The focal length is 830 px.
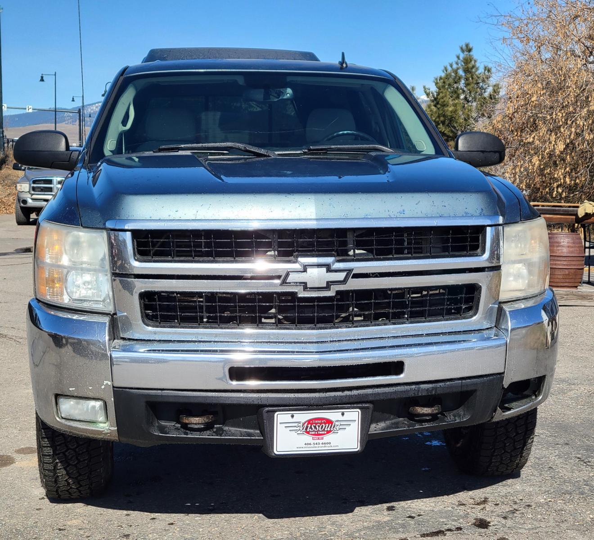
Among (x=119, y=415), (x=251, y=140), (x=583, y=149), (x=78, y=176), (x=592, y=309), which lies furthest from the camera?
(x=583, y=149)

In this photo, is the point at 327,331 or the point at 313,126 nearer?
the point at 327,331

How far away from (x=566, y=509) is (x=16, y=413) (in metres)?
3.18

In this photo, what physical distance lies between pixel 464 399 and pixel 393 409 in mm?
293

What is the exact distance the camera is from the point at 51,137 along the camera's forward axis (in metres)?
4.47

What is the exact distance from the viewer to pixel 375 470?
4035mm

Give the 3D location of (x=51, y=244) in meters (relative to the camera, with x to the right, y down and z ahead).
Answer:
(-0.94, -0.10, 3.18)

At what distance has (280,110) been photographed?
454 centimetres

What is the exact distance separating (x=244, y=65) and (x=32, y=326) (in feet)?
7.38

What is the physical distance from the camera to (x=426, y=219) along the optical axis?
3141 mm

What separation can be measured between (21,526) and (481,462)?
2033 mm

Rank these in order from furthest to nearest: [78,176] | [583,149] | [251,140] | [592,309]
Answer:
[583,149]
[592,309]
[251,140]
[78,176]

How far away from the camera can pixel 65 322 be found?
3080 mm

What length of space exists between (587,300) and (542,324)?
6960mm

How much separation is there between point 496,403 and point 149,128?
2.31 meters

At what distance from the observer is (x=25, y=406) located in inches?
202

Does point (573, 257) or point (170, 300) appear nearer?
point (170, 300)

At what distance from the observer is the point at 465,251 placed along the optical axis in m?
3.25

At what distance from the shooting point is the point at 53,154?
4.45 m

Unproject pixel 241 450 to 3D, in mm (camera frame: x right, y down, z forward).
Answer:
(-290, 941, 4328)

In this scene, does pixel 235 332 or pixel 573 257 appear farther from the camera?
pixel 573 257

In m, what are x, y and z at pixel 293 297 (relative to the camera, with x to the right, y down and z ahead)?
(-0.01, 0.10, 3.09)

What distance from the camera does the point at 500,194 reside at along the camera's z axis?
3.39 m
